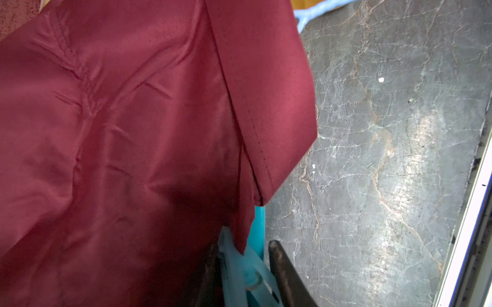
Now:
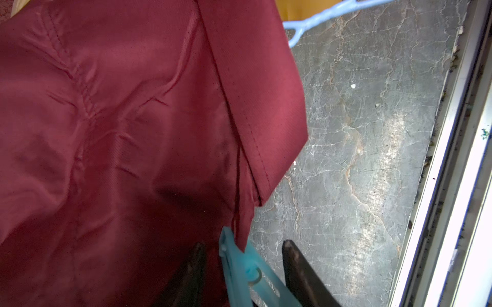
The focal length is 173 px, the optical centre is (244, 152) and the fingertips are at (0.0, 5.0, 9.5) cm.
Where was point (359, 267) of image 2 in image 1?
[390, 285]
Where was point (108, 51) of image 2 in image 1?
[111, 47]
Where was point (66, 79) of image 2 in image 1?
[72, 79]
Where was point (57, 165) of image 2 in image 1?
[64, 167]
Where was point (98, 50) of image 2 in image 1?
[102, 47]
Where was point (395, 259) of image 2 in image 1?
[435, 278]
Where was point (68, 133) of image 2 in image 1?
[75, 134]
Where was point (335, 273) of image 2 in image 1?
[361, 290]
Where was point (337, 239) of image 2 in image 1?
[364, 252]
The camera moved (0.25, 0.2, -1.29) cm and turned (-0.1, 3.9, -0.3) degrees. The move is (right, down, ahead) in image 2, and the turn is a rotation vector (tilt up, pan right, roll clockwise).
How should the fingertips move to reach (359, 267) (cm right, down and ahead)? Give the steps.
Same point in image 1: (390, 285)
Lens distortion: small
Corrected for the turn = (390, 285) rotated by (0.1, -3.9, 0.3) degrees = (370, 278)
Shift in x = 370 - 359 = 11 px
Pixels from centre = 370 - 244 = 126 px
Depth = (focal length * move right - pixels from centre * move ahead) / shift = (173 * 0.25 - 126 * (-1.29)) / 11 = (43.25 - (-162.54)) / 11 = 205.79 / 11 = 18.7 cm
Right of the camera ~ 12.5 cm
Down from the camera ~ 11.7 cm
Offset = (right, down, depth) - fingertips = (12.5, 11.7, 18.7) - (0.0, 5.0, 9.5) = (12.5, 6.7, 9.2) cm
If I closed now, would that point be between the fingertips? no
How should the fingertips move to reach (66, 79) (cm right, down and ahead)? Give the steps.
Same point in image 1: (72, 79)
Lens distortion: small
Corrected for the turn = (72, 79) rotated by (0.1, -3.9, 0.3) degrees = (47, 72)
Shift in x = 47 - 66 = -19 px
Pixels from centre = 47 - 244 = -197 px
Depth = (focal length * move right - pixels from centre * move ahead) / shift = (173 * 0.25 - (-197) * (-1.29)) / (-19) = (43.25 - 254.13) / (-19) = -210.88 / (-19) = 11.1 cm
Right of the camera ~ -11.5 cm
Down from the camera ~ -4.4 cm
Offset = (right, down, depth) - fingertips = (-11.5, -4.4, 11.1) - (0.0, 5.0, 9.5) = (-11.5, -9.4, 1.6) cm
If I closed now, would that point be between the fingertips? no
